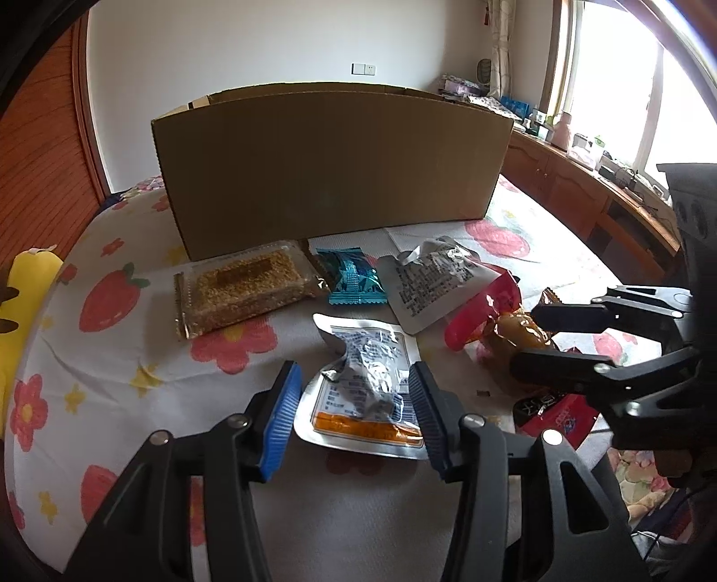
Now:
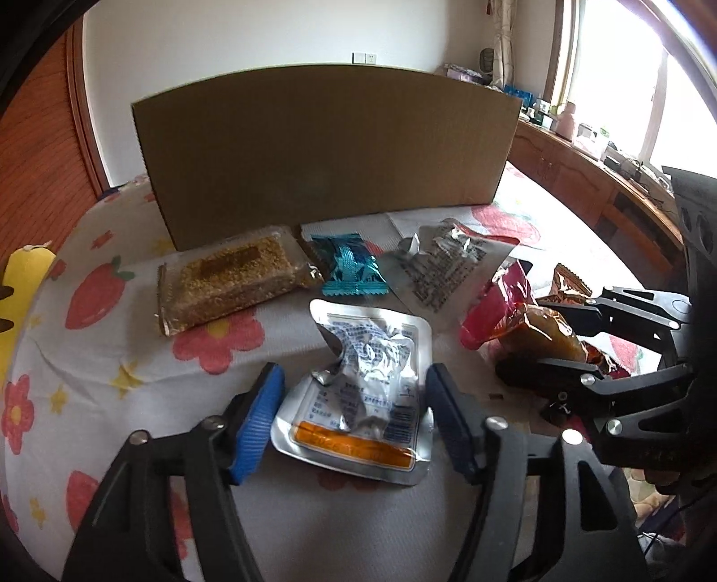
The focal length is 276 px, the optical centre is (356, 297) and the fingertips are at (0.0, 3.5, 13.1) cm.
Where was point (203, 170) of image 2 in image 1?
[218, 187]
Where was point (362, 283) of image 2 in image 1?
[363, 293]
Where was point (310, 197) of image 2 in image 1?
[316, 213]
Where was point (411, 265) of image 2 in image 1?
[407, 276]
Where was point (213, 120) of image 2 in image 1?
[228, 140]
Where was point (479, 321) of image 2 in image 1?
[463, 326]
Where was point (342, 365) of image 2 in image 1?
[347, 363]
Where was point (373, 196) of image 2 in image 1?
[374, 213]
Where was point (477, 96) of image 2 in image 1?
[472, 119]
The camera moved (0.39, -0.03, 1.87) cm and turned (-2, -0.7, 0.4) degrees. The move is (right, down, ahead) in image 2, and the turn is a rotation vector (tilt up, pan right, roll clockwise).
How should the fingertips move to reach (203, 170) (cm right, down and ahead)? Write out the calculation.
Same point in image 1: (218, 187)
Lens distortion: too large to triangulate
Depth ~ 14.3 cm
Right of the camera ~ -9.8 cm
Down from the camera ~ -8.1 cm
Offset = (right, down, depth) - fingertips = (-9.8, -8.1, 14.3) - (0.0, 3.5, 13.1) = (-9.8, -11.6, 1.2) cm
Between the fingers? no
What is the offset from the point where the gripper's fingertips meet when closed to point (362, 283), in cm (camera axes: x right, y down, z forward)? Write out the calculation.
Same point in image 1: (363, 293)
Lens distortion: small
With the camera's turn undone = (363, 293) rotated by (2, 0.7, -0.4) degrees = (366, 283)
Disparity in x = 366 - 362 = 4 px, too small to triangulate
Depth ~ 15.6 cm
Right of the camera = (x - centre x) * depth / focal length = (362 - 356) * 15.6 / 276 = 0.3 cm
Down from the camera = (y - centre y) * depth / focal length = (283 - 297) * 15.6 / 276 = -0.8 cm
Offset = (right, down, depth) - fingertips = (0.3, -0.8, 15.6) - (0.0, 3.5, 13.1) = (0.3, -4.3, 2.5) cm
Between the fingers? no
